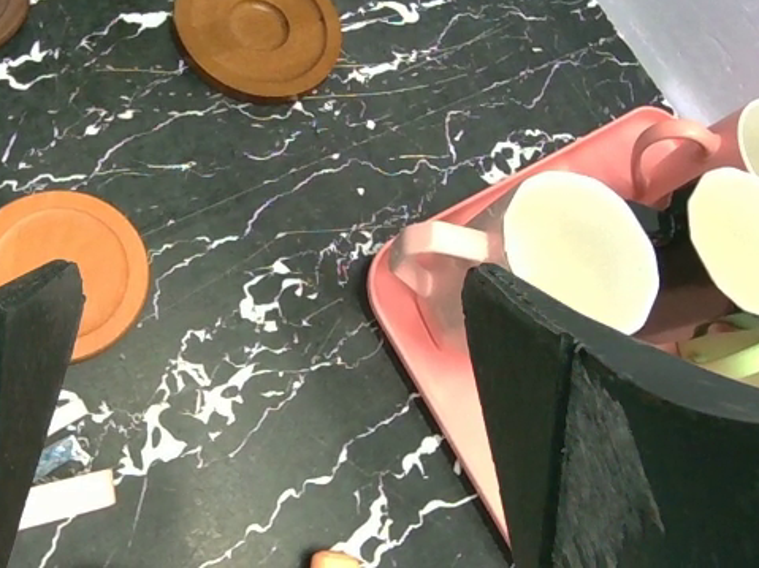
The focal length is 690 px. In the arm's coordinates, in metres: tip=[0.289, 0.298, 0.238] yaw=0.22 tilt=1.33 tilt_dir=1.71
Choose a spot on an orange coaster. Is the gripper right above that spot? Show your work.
Orange coaster: at (53, 227)
Spot straight below the gripper: (155, 414)
Error right in the image ≈ -0.060 m
Error up in the image ≈ 0.090 m
Image right, in the arm's axes = (cos(yaw), sin(yaw)) = (cos(0.22), sin(0.22)) = (0.976, 0.218)
Image up, in the arm's axes = (-sin(yaw), cos(yaw)) = (-0.218, 0.976)
Move = error right × image right + error up × image up = -0.060 × (0.976, 0.218) + 0.090 × (-0.218, 0.976) = (-0.078, 0.075) m
Target = tip + move = (0.289, 0.298) + (-0.078, 0.075) = (0.211, 0.373) m
Length of the move = √((-0.078)² + 0.075²) = 0.108 m
Lined up (within 0.02 m)? 0.108 ≥ 0.02, so no
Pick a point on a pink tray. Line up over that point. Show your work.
Pink tray: at (594, 157)
Spot straight below the gripper: (155, 414)
Error right in the image ≈ 0.293 m
Error up in the image ≈ 0.182 m
Image right, in the arm's axes = (cos(yaw), sin(yaw)) = (cos(0.22), sin(0.22)) = (0.976, 0.218)
Image up, in the arm's axes = (-sin(yaw), cos(yaw)) = (-0.218, 0.976)
Move = error right × image right + error up × image up = 0.293 × (0.976, 0.218) + 0.182 × (-0.218, 0.976) = (0.246, 0.242) m
Target = tip + move = (0.289, 0.298) + (0.246, 0.242) = (0.535, 0.540) m
Length of the move = √(0.246² + 0.242²) = 0.345 m
Lined up before the move (within 0.02 m)? 0.345 ≥ 0.02, so no
